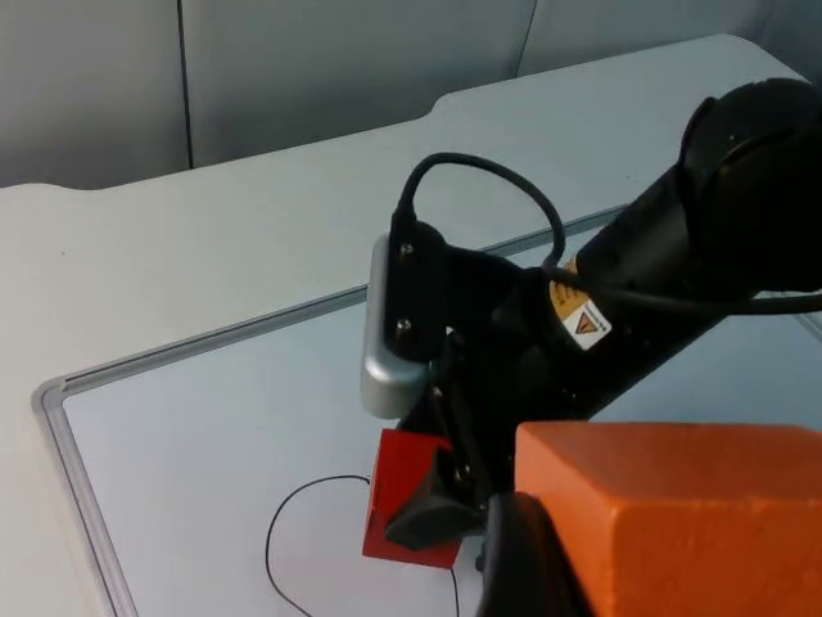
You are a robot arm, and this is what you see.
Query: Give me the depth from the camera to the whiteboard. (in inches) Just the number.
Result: 19.7
